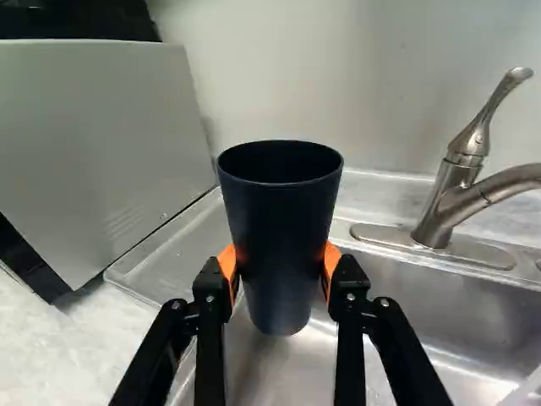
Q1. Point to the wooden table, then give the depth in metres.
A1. No wooden table visible

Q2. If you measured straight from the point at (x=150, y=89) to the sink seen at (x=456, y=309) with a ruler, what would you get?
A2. 0.641 metres

